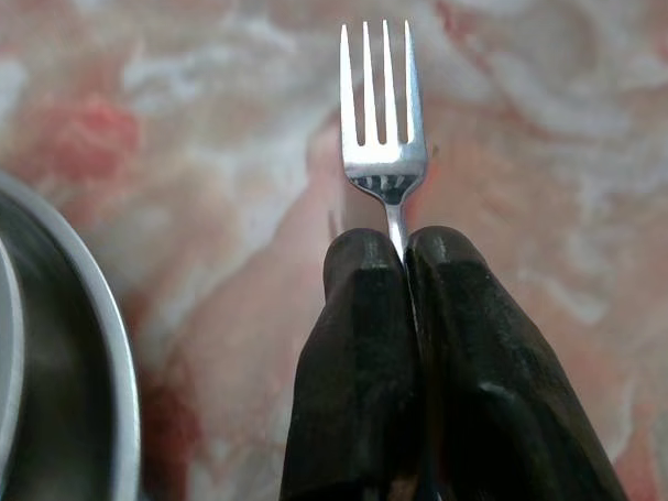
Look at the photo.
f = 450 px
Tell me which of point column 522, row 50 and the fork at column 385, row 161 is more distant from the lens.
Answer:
Probably point column 522, row 50.
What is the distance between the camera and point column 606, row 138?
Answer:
Around 0.188 m.
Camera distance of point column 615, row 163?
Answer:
Point column 615, row 163 sits about 0.182 m away.
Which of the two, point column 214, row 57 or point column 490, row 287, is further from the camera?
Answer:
I'd go with point column 214, row 57.
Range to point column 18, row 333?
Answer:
Looks like 0.093 m.
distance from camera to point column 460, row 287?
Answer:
Approximately 0.069 m.
